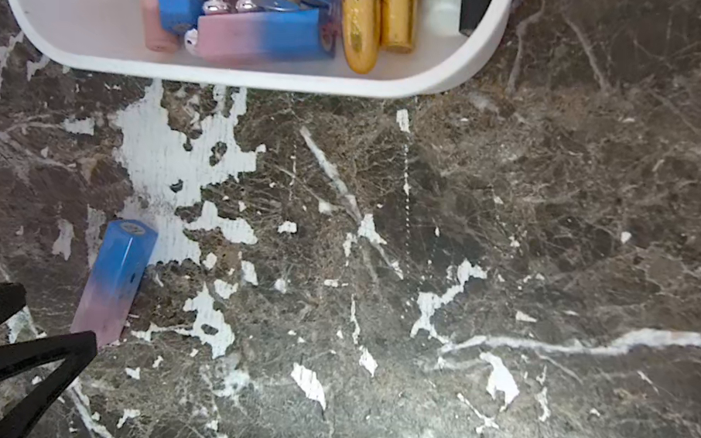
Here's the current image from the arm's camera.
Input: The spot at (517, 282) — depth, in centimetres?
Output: 24.8
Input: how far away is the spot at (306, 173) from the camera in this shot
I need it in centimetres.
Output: 29.3
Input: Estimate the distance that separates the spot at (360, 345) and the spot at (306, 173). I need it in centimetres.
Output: 9.2
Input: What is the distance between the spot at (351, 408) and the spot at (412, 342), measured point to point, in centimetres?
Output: 5.1
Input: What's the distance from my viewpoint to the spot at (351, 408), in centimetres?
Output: 28.8
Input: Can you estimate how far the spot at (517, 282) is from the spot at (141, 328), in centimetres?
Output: 22.9
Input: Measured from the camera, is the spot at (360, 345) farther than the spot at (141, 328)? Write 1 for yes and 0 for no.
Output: 0
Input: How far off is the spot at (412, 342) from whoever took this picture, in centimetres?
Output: 27.2
